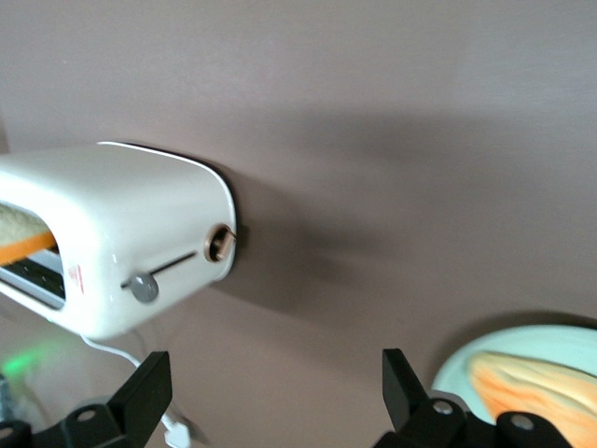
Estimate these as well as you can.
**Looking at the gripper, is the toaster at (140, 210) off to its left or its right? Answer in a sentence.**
That's left.

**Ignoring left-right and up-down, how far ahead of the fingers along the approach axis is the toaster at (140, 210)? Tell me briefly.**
Approx. 5.1 inches.

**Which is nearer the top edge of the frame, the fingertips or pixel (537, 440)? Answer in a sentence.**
The fingertips are nearer the top of the frame than pixel (537, 440).

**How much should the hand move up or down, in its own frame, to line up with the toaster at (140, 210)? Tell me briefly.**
Looks like 1.9 inches up.

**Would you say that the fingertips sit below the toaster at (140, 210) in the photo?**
Yes.

